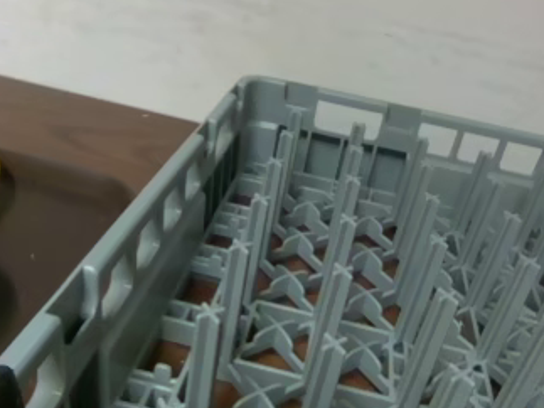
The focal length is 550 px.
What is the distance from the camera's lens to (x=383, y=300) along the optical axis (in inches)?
15.13

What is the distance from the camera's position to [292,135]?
0.45 m

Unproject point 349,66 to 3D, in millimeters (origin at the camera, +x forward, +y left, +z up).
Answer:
(570, -81, 143)

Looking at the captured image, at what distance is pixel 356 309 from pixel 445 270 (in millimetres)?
113

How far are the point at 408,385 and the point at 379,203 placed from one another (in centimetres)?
23.9

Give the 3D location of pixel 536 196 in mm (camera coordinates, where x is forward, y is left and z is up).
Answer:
(484, -237, 7)

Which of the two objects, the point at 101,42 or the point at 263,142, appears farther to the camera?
the point at 101,42

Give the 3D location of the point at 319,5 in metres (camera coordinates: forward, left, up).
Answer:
(0.550, -0.048, 0.199)

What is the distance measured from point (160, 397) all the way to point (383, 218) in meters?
0.28

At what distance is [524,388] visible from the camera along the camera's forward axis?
279 millimetres

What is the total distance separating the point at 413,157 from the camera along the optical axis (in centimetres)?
47.9

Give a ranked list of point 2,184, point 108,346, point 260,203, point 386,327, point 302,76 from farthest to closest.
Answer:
point 302,76 > point 2,184 > point 386,327 > point 260,203 > point 108,346

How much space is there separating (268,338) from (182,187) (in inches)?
4.14

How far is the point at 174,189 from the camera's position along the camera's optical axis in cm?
33.7

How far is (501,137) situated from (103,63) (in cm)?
43.2

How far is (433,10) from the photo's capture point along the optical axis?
0.53m

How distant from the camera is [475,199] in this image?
1.610ft

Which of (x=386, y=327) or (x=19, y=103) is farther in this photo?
(x=19, y=103)

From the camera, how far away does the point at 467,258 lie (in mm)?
451

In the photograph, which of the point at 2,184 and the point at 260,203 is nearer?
the point at 260,203

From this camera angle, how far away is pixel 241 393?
29.8cm

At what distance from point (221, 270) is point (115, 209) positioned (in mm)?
121

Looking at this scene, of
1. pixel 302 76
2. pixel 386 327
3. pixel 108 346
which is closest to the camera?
pixel 108 346
